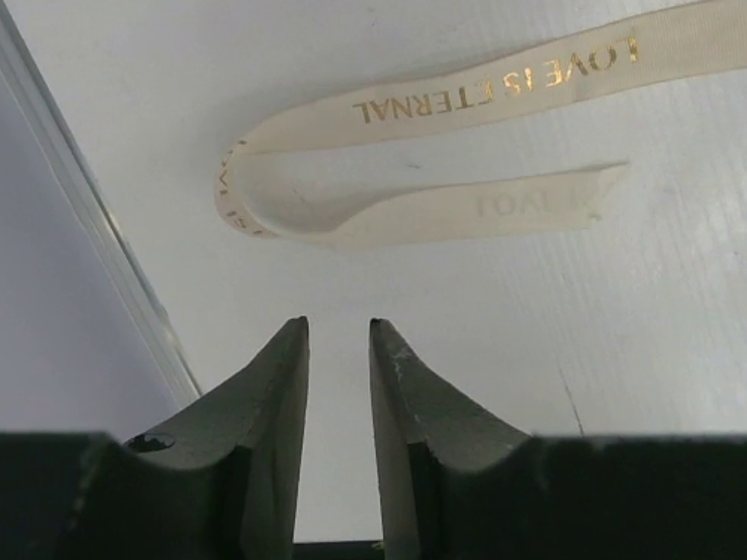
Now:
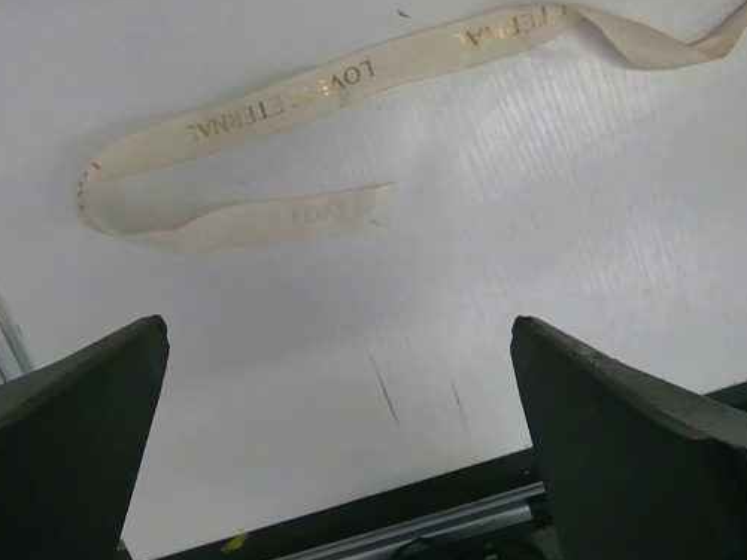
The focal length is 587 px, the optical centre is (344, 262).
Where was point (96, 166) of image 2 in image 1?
[238, 142]
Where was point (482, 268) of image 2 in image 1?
out of view
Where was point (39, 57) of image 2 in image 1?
[168, 8]
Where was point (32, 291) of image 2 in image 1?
[178, 274]
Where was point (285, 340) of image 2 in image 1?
[459, 357]
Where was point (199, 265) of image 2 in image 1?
[358, 264]
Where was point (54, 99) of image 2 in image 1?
[187, 60]
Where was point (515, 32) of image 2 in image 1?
out of view
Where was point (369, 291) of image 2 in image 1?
[575, 313]
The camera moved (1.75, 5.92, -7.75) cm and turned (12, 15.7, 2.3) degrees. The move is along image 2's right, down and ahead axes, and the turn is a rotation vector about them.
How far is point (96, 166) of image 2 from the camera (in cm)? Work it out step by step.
Same point in image 1: (238, 142)
Lens distortion: small
Corrected for the turn = (238, 142) rotated by (-12, -15.7, -2.3) degrees = (60, 270)
Disparity in y = 270 - 166 = 104 px
Pixels from centre = 270 - 262 = 8 px
Depth = (focal length × move down - pixels from centre × move ahead) / disparity = (587 × 5.92 - 8 × (-7.75)) / 104 = (3475.04 - (-62)) / 104 = 3537.04 / 104 = 34.0 cm
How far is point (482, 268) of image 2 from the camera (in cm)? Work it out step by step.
Same point in image 1: out of view, so can't triangulate
Depth ≈ 34.1 cm
